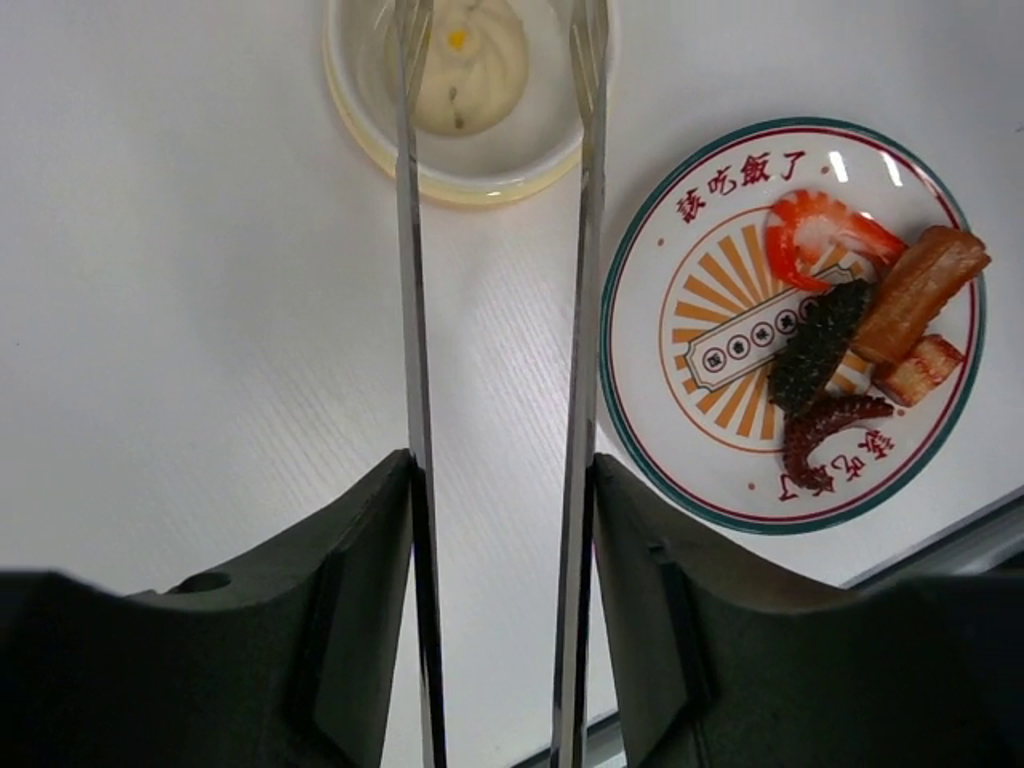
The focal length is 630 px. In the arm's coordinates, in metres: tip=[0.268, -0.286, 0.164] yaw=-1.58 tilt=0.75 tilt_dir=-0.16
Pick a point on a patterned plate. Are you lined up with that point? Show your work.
Patterned plate: at (698, 316)
Going straight down, the gripper lands at: (464, 390)
Gap right in the image ≈ 0.115 m
Gap up in the image ≈ 0.038 m
Image right, in the arm's axes = (cos(yaw), sin(yaw)) = (cos(-1.58), sin(-1.58)) = (-0.009, -1.000)
Image up, in the arm's axes = (-sin(yaw), cos(yaw)) = (1.000, -0.009)
Move = gap right × image right + gap up × image up = 0.115 × (-0.009, -1.000) + 0.038 × (1.000, -0.009) = (0.037, -0.115) m
New position = tip + move = (0.268, -0.286) + (0.037, -0.115) = (0.305, -0.401) m
Distance to move = √(0.037² + (-0.115)²) = 0.121 m
Lined up (within 0.02 m)? 0.121 ≥ 0.02, so no
